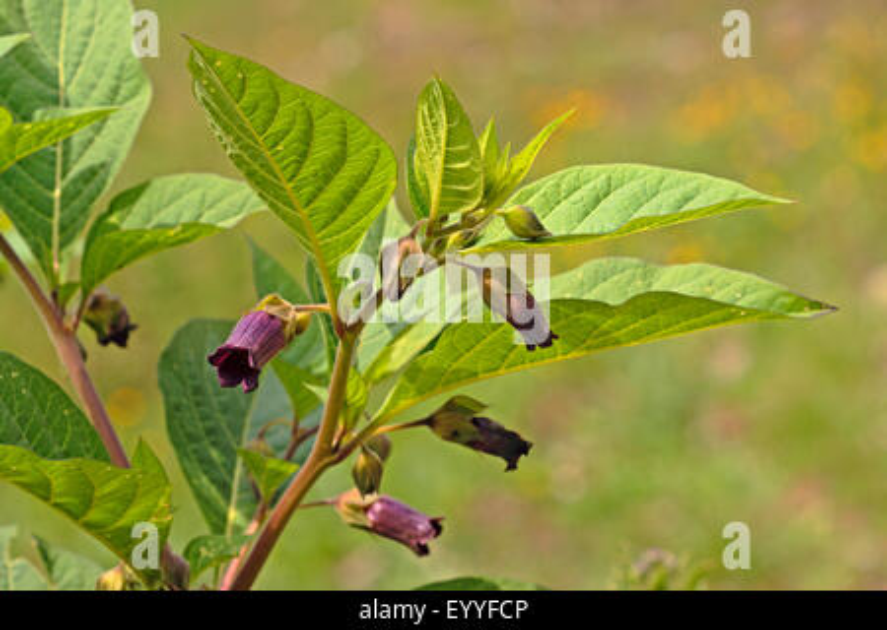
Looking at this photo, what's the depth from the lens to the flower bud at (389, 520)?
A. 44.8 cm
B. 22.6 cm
A
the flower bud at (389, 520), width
1.0 cm
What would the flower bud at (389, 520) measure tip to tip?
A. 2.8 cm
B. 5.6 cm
A
